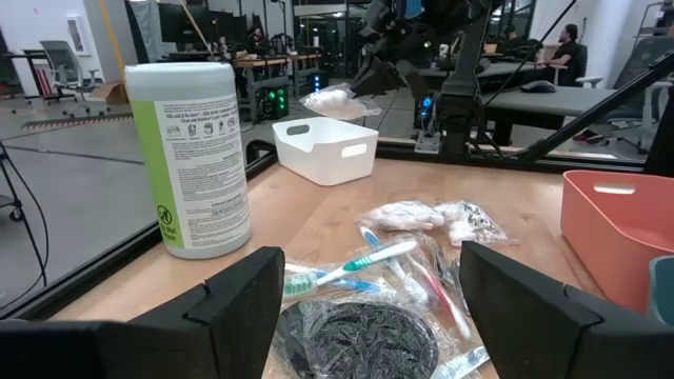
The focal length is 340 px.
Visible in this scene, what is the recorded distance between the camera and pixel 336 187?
0.60m

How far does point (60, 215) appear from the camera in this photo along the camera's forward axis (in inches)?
91.20

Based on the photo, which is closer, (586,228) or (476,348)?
(476,348)

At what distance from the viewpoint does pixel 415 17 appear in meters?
0.48

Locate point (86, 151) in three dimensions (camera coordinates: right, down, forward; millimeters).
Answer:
(-2721, -451, 3637)

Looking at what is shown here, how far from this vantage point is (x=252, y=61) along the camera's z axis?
4.13m

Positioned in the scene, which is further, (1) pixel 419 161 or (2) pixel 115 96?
(2) pixel 115 96

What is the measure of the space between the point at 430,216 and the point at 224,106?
279 millimetres

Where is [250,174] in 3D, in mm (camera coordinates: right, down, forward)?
(-168, -35, 640)

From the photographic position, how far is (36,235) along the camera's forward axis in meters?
2.08

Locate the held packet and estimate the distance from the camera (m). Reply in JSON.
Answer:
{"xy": [335, 100], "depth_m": 0.523}

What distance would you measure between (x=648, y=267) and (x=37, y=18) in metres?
6.48

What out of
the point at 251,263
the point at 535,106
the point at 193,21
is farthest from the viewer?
the point at 193,21

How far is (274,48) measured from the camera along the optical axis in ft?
15.54

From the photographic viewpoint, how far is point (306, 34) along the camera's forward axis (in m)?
4.84

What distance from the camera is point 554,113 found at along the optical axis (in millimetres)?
946

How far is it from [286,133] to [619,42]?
4.21 metres

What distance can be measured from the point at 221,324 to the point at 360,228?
0.39 metres
